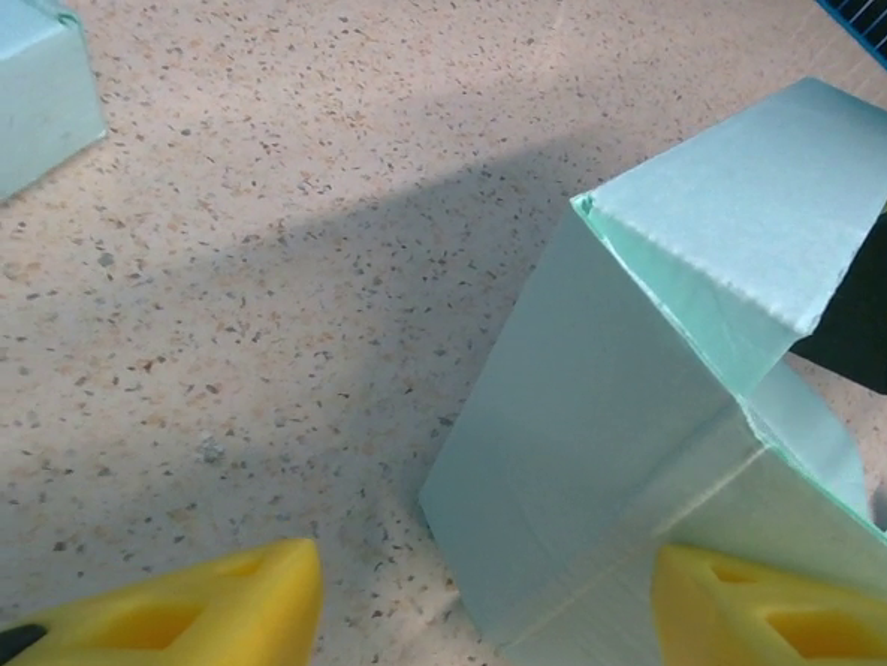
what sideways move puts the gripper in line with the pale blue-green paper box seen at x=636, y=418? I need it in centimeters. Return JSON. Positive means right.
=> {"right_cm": 2.2}
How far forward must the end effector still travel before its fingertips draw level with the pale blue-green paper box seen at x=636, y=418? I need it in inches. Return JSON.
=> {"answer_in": 0.3}
